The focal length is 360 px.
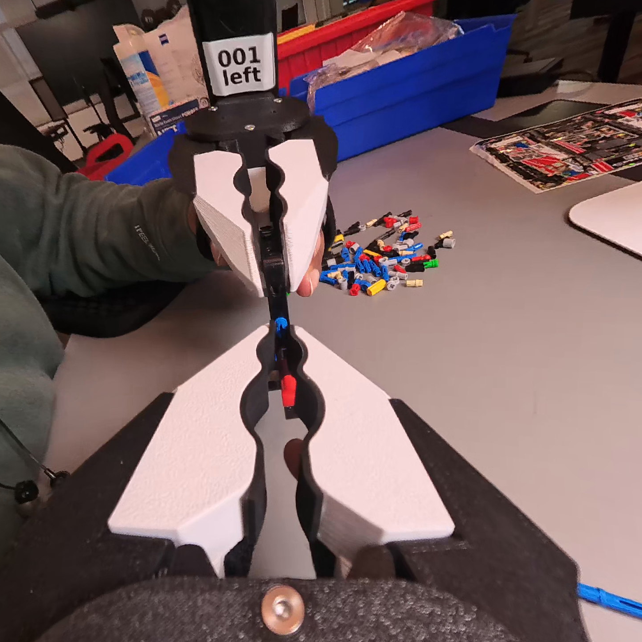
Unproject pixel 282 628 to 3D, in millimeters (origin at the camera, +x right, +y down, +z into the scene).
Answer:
(-6, 45, 47)

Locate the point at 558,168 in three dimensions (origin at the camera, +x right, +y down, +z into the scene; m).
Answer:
(0.235, -0.149, 0.411)

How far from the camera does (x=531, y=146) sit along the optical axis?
1.543ft

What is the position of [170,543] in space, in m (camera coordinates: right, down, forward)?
(-0.026, 0.039, 0.055)

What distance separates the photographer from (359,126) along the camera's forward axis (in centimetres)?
57.5

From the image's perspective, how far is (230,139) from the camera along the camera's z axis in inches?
8.04

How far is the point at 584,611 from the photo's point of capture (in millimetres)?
130

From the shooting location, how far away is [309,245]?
155 mm

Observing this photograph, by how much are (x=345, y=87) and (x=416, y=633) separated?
0.604m

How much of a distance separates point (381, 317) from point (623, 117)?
1.343 feet

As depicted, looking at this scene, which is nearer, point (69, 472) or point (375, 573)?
point (375, 573)

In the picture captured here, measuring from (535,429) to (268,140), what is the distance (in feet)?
0.688

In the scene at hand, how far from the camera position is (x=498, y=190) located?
0.404m

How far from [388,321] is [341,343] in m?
0.040

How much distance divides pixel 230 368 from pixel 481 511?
0.070 metres

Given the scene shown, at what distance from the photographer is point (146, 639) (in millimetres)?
40

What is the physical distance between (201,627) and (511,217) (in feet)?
1.271

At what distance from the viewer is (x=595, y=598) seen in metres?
0.129

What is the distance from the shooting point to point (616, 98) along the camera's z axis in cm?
52.1
